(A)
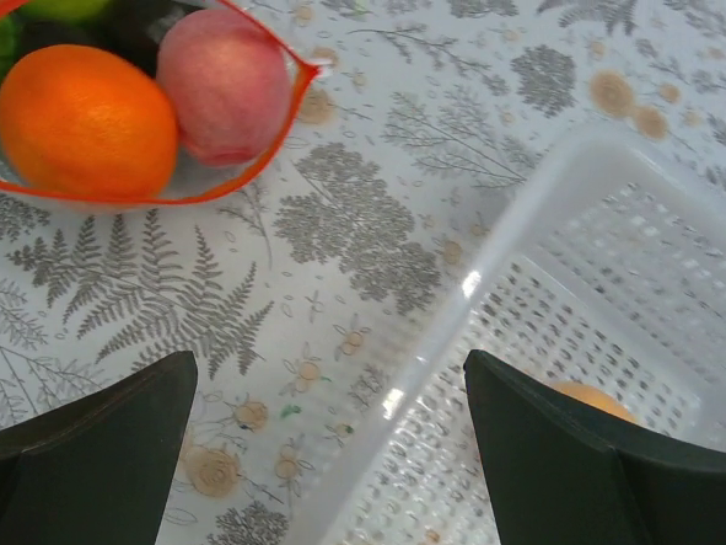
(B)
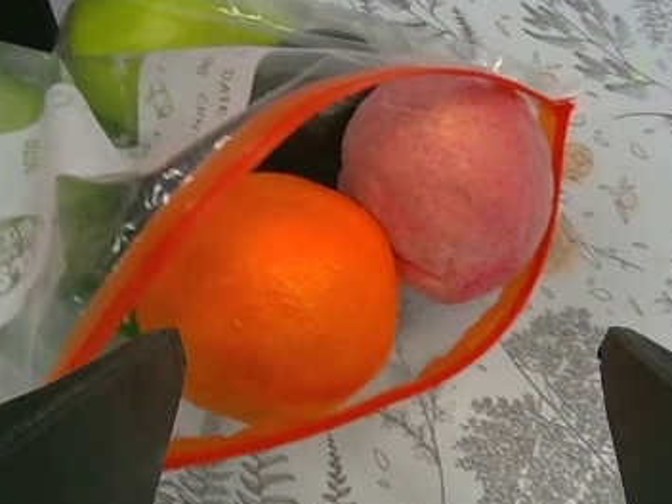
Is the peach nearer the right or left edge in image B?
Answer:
right
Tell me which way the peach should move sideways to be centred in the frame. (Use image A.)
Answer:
right
